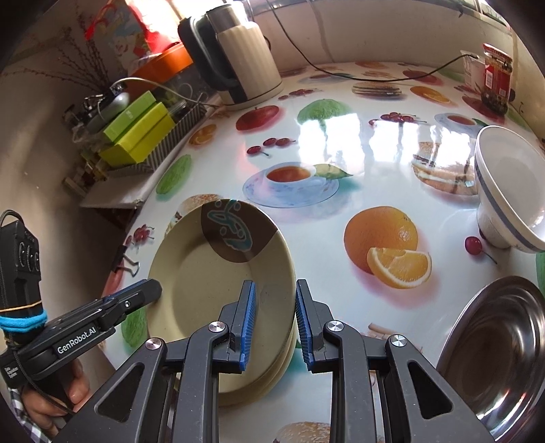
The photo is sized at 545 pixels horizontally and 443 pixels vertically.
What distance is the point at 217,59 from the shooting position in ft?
0.910

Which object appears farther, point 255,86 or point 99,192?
point 99,192

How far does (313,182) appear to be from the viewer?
21.1 cm

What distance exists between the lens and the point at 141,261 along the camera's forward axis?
251mm

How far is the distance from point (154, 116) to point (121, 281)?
0.368 m

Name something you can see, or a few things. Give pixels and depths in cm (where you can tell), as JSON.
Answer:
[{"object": "steel dish", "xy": [494, 348]}, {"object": "cream kettle", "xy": [238, 54], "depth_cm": 27.9}, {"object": "red-labelled jar", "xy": [497, 78]}]

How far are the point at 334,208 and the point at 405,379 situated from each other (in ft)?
0.520

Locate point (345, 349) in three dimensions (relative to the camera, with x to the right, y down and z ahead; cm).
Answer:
(2.6, 4.2, 6.3)

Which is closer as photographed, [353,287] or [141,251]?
[353,287]

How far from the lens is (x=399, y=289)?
0.429 feet

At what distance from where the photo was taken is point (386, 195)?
173mm

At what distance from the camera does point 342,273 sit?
154mm

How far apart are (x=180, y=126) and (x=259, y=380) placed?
49.9 cm

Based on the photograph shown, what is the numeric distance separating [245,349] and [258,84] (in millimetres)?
428

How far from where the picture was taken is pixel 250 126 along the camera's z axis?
32.1cm

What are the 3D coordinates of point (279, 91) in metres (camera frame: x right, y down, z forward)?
(0.016, -0.296, 0.371)

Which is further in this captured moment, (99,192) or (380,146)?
(99,192)

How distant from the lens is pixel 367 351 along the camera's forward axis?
6.5cm
